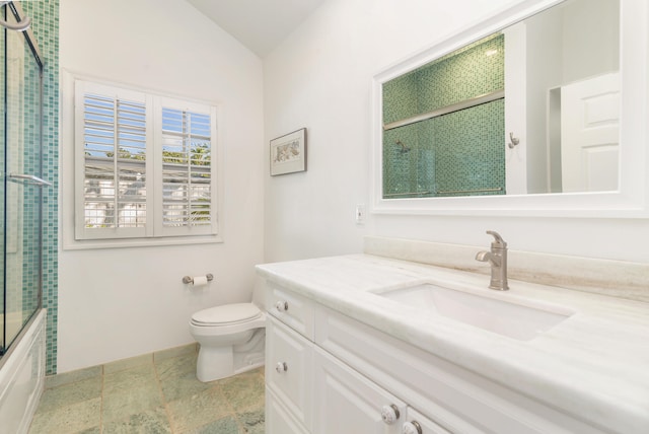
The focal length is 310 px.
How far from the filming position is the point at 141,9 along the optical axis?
2.22 m

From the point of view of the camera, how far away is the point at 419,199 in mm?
1418

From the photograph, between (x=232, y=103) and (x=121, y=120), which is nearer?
(x=121, y=120)

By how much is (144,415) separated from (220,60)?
2.54m

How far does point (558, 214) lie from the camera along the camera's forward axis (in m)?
0.97

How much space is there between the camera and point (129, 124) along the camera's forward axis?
2.18 metres

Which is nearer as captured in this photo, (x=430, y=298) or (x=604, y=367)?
(x=604, y=367)

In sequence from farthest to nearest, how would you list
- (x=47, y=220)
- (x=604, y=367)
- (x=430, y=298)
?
(x=47, y=220) → (x=430, y=298) → (x=604, y=367)

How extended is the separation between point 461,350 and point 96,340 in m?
2.44

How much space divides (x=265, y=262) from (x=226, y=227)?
1.49 feet

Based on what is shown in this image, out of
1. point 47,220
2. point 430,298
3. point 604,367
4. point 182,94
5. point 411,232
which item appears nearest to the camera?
point 604,367

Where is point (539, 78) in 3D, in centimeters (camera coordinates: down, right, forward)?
(-46, 72, 102)

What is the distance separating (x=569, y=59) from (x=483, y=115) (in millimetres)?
296

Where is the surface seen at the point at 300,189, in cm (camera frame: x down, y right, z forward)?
(-20, -17, 226)

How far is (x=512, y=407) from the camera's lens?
19.6 inches

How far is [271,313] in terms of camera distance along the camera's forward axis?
125 cm

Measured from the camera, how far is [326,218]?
2.00 m

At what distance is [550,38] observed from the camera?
100 cm

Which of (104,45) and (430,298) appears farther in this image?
(104,45)

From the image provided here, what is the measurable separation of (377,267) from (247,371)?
1.46m

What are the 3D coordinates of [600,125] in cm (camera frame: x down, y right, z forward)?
(-27, 81, 90)

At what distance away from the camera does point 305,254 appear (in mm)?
2184

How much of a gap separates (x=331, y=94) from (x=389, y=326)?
1.62 metres
